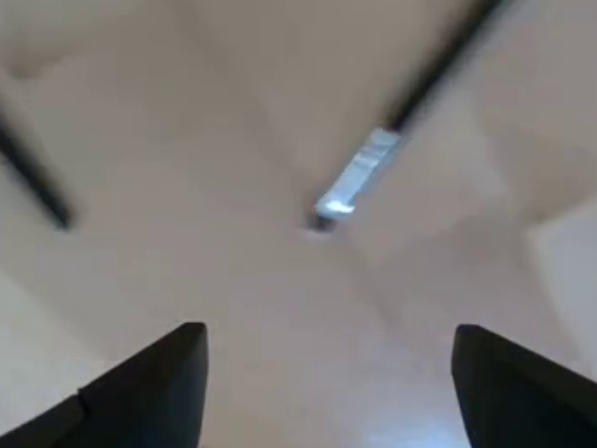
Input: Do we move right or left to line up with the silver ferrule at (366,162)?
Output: right
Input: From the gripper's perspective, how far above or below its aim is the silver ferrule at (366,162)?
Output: up 2.3 centimetres
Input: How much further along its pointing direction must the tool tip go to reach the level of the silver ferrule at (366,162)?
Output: 6.4 centimetres
